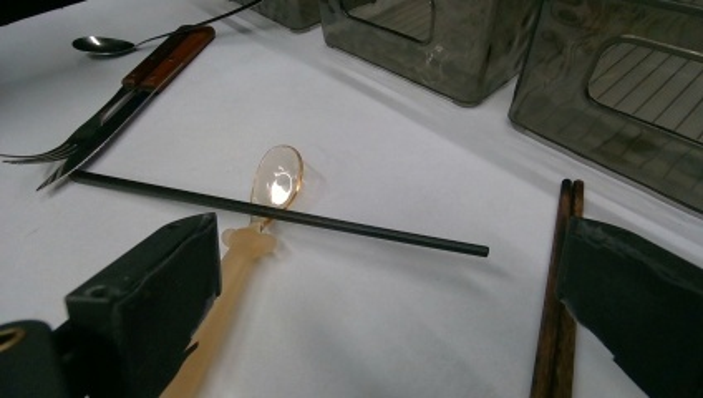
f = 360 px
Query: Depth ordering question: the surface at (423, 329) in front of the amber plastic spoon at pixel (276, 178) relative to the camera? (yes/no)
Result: Yes.
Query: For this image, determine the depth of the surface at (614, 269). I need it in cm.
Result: Somewhere near 6.9 centimetres.
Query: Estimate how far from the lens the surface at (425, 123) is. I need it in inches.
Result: Depth: 8.6 inches.
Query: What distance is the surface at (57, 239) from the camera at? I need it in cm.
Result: 18.9 centimetres from the camera.
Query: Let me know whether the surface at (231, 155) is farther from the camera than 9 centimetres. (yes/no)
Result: Yes.
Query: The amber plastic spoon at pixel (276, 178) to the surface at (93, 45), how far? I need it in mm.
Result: About 261 millimetres.
